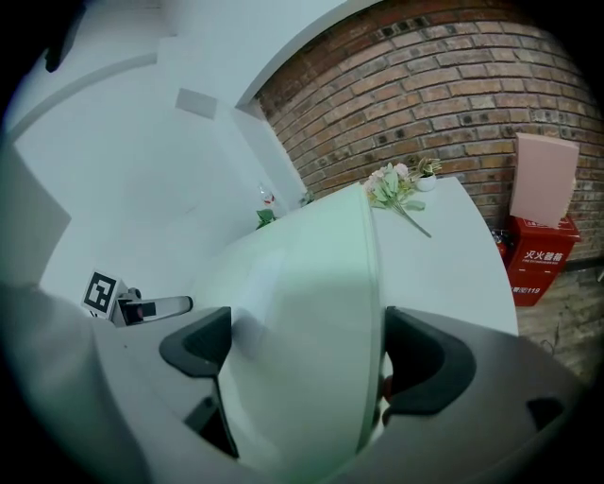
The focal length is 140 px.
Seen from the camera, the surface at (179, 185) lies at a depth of 51.5 cm.
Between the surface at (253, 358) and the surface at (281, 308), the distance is 3.7 cm.
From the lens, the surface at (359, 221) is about 8.9 cm away.
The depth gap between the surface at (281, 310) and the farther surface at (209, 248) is 52.7 cm.
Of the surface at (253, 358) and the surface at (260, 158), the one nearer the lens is the surface at (253, 358).
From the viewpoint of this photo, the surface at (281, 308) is 8.1 cm away.
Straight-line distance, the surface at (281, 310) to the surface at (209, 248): 68.9 cm.
